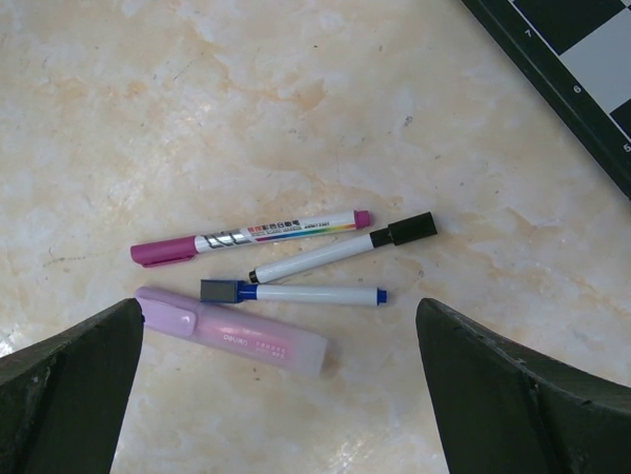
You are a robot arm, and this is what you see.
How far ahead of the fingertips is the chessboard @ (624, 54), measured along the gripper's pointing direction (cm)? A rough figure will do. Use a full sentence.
In the pointing direction, the distance still to close between the jaws and the chessboard @ (624, 54) is 12 centimeters.
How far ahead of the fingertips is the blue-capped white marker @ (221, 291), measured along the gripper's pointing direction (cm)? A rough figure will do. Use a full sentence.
In the pointing direction, the distance still to close between the jaws and the blue-capped white marker @ (221, 291) is 7 centimeters.
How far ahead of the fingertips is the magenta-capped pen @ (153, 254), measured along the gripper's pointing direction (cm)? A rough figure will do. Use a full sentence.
In the pointing direction, the distance still to close between the jaws and the magenta-capped pen @ (153, 254) is 9 centimeters.
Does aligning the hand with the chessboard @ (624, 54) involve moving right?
yep
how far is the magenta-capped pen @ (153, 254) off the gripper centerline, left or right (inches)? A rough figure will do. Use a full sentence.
The horizontal offset in the image from the tool tip to the magenta-capped pen @ (153, 254) is 3 inches left.
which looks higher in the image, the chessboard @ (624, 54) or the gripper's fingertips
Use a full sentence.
In the image, the chessboard @ (624, 54) appears higher than the gripper's fingertips.
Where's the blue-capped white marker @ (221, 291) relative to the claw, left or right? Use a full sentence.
From the hand's current position, the blue-capped white marker @ (221, 291) is to the left.
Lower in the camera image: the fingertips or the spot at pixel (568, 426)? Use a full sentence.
In the camera image, the spot at pixel (568, 426) appears lower than the fingertips.
